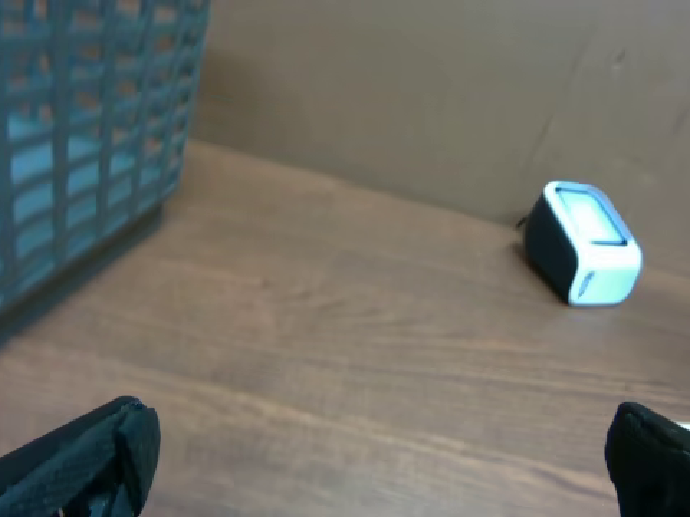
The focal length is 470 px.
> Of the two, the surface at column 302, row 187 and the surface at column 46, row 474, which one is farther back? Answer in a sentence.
The farther one is the surface at column 302, row 187.
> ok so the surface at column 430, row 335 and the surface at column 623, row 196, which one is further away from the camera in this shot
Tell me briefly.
Probably the surface at column 623, row 196.
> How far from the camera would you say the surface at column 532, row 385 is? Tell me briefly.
361 mm or so.
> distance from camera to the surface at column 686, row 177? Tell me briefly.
552 mm or so.
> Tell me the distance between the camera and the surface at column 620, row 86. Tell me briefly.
Somewhere near 517 mm.
